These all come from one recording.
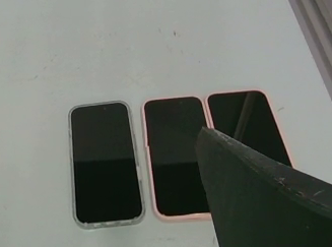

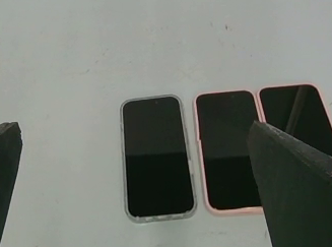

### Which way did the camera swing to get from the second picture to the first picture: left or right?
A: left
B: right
B: right

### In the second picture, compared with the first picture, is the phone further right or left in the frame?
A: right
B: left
A: right

